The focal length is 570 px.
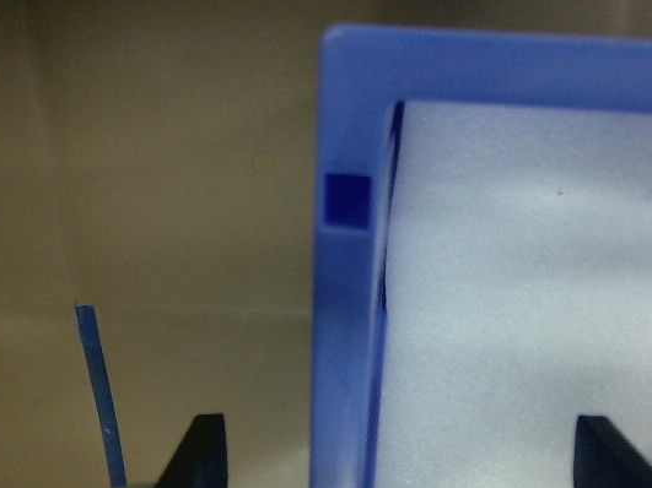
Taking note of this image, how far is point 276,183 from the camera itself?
0.816 feet

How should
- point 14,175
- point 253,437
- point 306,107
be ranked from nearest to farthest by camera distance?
point 306,107
point 14,175
point 253,437

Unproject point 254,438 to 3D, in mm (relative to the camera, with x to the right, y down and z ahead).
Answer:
(-37, 101, 296)

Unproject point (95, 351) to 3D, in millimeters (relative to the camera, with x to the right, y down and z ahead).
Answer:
(-117, 55, 292)

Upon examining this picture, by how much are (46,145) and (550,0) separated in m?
0.219

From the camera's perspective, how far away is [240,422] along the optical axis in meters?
0.294

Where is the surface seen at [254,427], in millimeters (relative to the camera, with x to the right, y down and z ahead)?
(-37, 95, 294)

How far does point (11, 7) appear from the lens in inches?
9.41

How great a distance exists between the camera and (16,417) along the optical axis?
31.3 centimetres

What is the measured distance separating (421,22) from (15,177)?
19.3 cm

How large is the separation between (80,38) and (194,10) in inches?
2.02

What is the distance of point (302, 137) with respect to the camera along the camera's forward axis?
24.1cm

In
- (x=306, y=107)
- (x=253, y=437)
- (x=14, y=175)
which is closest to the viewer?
(x=306, y=107)

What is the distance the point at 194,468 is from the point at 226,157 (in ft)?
0.511

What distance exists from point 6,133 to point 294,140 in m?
0.130

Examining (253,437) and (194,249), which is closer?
(194,249)

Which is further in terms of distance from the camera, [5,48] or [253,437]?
[253,437]

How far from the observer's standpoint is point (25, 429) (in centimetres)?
31.5

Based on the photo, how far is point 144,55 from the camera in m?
0.239

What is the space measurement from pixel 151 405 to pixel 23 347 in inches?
2.82

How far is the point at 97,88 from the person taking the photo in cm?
24.6

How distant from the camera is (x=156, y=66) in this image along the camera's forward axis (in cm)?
23.9

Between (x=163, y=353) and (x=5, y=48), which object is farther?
(x=163, y=353)
